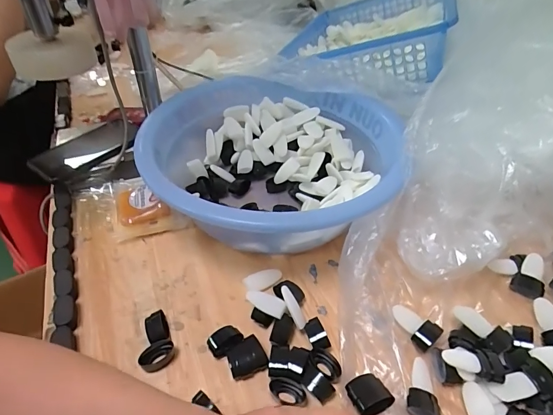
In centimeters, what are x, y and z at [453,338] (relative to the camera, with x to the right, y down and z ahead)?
(17.7, 13.1, 36.9)

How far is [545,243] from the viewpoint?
45.7 centimetres

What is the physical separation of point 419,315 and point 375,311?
0.050 metres

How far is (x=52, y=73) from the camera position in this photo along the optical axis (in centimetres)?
46.2

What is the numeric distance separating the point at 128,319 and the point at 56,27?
1.203 feet

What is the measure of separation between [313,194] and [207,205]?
0.187 meters

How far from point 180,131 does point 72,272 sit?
257 mm

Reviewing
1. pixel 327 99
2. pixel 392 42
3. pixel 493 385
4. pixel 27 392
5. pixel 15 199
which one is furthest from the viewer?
pixel 15 199

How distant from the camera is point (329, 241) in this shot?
475mm

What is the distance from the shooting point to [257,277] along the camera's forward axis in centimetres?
43.4

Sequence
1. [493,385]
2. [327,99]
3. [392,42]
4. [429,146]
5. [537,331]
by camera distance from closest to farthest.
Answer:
1. [493,385]
2. [537,331]
3. [429,146]
4. [392,42]
5. [327,99]

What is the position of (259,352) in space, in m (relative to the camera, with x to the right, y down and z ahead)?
(-0.017, 0.141, 0.361)

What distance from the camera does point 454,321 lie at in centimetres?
39.8

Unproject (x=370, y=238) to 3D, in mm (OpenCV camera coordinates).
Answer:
(96, 32, 376)

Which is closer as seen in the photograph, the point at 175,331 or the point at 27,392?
the point at 27,392

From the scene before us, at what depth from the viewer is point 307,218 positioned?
1.162 ft

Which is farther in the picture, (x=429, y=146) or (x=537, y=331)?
(x=429, y=146)

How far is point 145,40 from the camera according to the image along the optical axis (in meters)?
0.466

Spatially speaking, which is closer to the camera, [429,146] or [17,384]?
[17,384]

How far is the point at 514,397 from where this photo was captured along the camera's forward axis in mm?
322

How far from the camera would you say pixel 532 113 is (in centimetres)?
52.7

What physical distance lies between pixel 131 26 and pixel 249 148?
0.230 metres

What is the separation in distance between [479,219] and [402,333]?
6.20 inches
